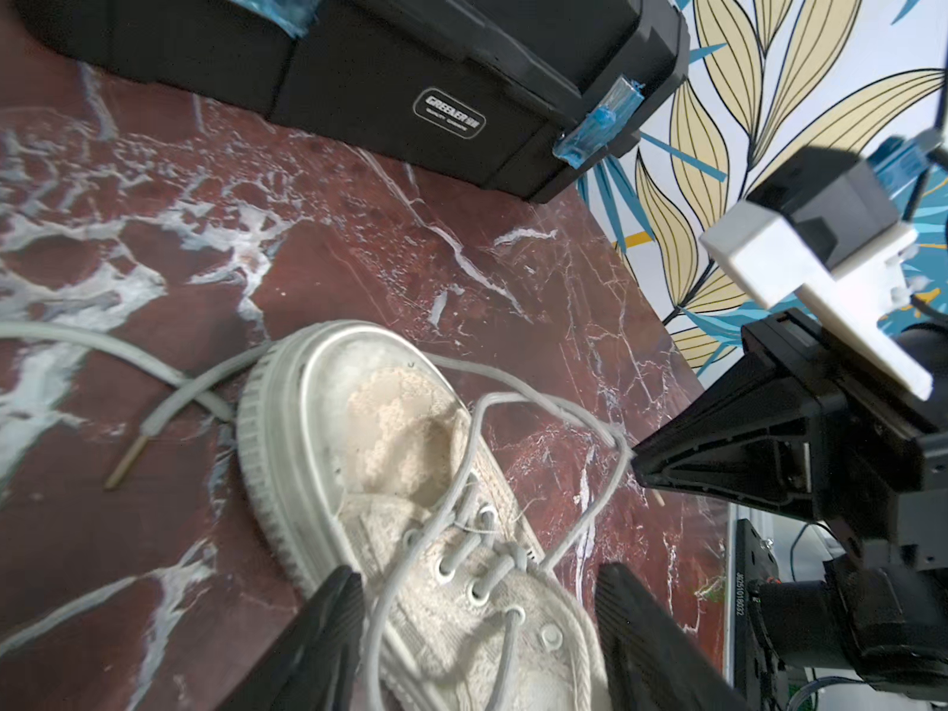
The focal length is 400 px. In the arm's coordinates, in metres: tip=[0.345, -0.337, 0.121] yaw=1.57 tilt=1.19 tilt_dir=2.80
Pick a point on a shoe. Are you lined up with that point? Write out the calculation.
Shoe: pixel (359, 440)
Going straight down, the gripper lands at: (315, 605)
Gap right in the picture ≈ -0.011 m (measured parallel to the ground, though from here the point appears right of the landing spot)
Gap up in the picture ≈ 0.050 m
Picture right, in the arm's axes = (cos(yaw), sin(yaw)) = (cos(1.57), sin(1.57)) = (0.001, 1.000)
Picture up, in the arm's axes = (-sin(yaw), cos(yaw)) = (-1.000, 0.001)
Move = gap right × picture right + gap up × picture up = -0.011 × (0.001, 1.000) + 0.050 × (-1.000, 0.001) = (-0.050, -0.011) m
Goal = tip + move = (0.345, -0.337) + (-0.050, -0.011) = (0.295, -0.348) m
Length of the move = √((-0.050)² + (-0.011)²) = 0.051 m
Lined up (within 0.02 m)? 0.051 ≥ 0.02, so no
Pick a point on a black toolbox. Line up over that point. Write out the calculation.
Black toolbox: pixel (454, 85)
Going straight down, the gripper lands at: (315, 605)
Gap right in the picture ≈ -0.004 m
Gap up in the picture ≈ 0.264 m
Picture right, in the arm's axes = (cos(yaw), sin(yaw)) = (cos(1.57), sin(1.57)) = (0.001, 1.000)
Picture up, in the arm's axes = (-sin(yaw), cos(yaw)) = (-1.000, 0.001)
Move = gap right × picture right + gap up × picture up = -0.004 × (0.001, 1.000) + 0.264 × (-1.000, 0.001) = (-0.264, -0.004) m
Goal = tip + move = (0.345, -0.337) + (-0.264, -0.004) = (0.081, -0.341) m
Length of the move = √((-0.264)² + (-0.004)²) = 0.264 m
Lined up before the move (within 0.02 m)? 0.264 ≥ 0.02, so no
